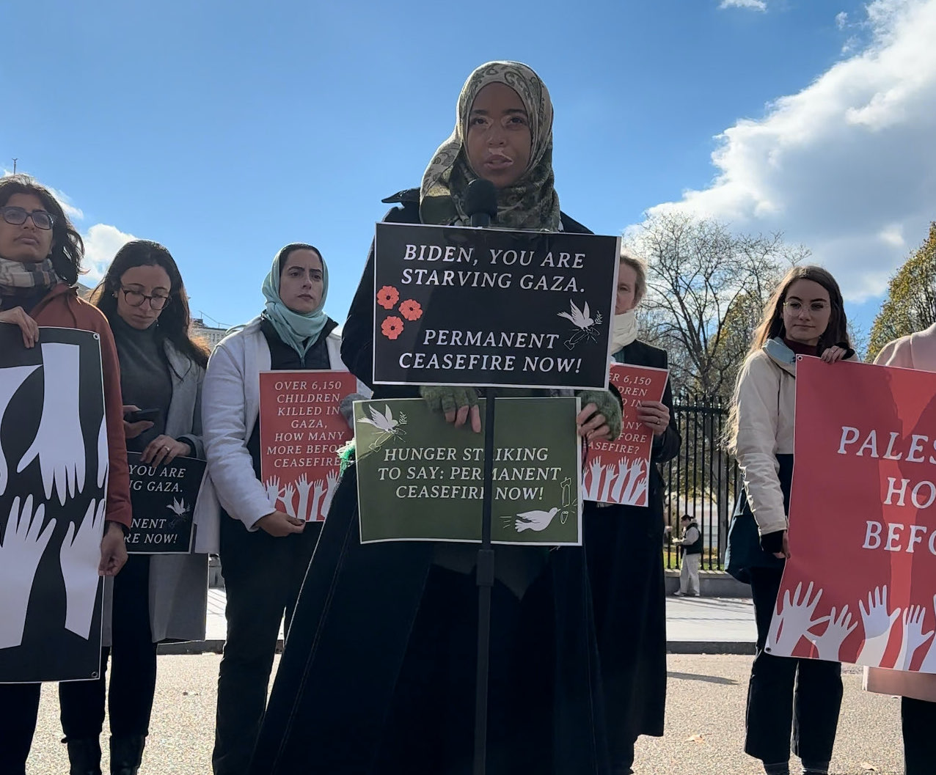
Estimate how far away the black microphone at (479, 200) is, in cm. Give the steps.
Opposite edges: (481, 178), (481, 227)
Physical span across the view ≈ 11.9 cm
Span in pixels = 227 - 178 = 49 px
Focal length ≈ 880 px
Distance = focal length × physical span / span in pixels = 880 × 11.9 / 49 = 213.7 cm
